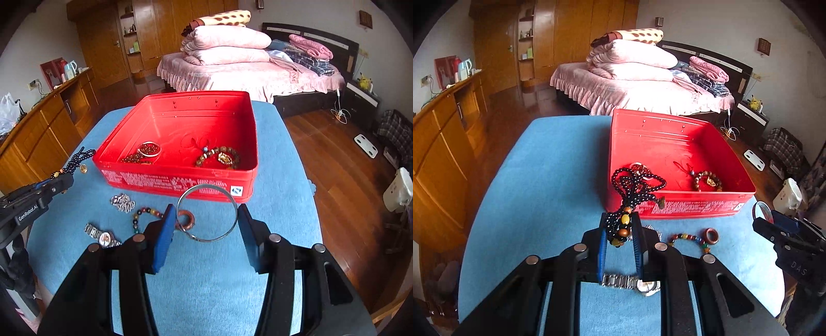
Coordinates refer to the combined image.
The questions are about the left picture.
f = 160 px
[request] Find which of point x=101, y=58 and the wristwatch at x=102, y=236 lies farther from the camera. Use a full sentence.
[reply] Checking point x=101, y=58 against the wristwatch at x=102, y=236, the farther from the camera turns out to be point x=101, y=58.
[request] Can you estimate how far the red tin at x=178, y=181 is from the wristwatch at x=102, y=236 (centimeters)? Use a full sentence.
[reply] The Euclidean distance from the wristwatch at x=102, y=236 to the red tin at x=178, y=181 measures 14.8 cm.
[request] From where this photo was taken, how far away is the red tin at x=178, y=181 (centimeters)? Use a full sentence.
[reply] From where the picture was taken, the red tin at x=178, y=181 is about 19.6 cm away.
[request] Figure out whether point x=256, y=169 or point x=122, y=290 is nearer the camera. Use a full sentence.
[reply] Depth-wise, of point x=122, y=290 and point x=256, y=169, the nearer is point x=122, y=290.
